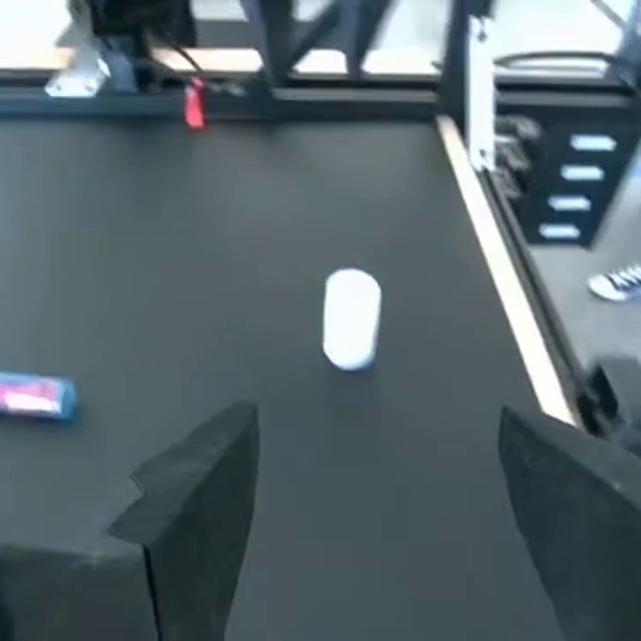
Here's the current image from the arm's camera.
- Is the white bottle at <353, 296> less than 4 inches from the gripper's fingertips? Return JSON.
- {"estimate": false}
